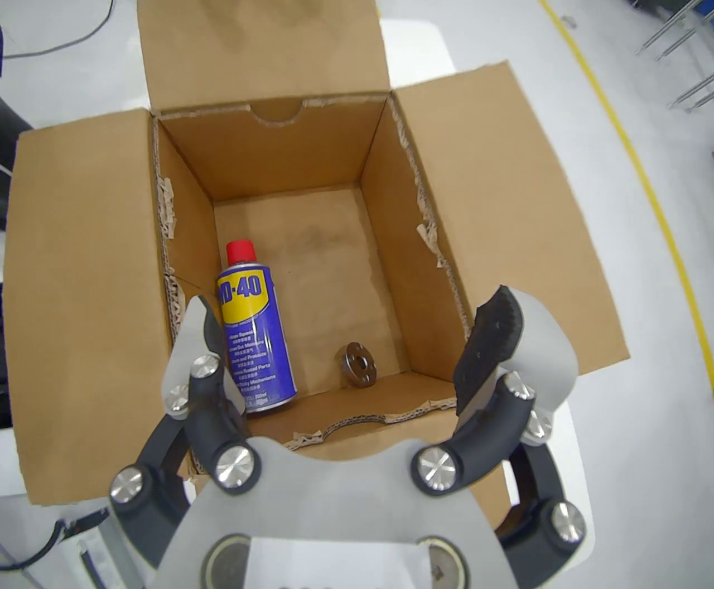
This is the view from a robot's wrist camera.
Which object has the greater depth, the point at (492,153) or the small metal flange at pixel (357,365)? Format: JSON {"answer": "small metal flange at pixel (357,365)"}
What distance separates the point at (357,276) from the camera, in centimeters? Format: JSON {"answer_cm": 37.6}
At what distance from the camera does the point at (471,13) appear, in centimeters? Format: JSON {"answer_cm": 139.3}
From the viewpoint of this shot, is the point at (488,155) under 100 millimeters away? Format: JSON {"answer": false}
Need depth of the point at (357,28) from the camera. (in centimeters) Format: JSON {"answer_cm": 24.7}
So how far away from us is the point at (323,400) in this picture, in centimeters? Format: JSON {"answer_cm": 29.6}
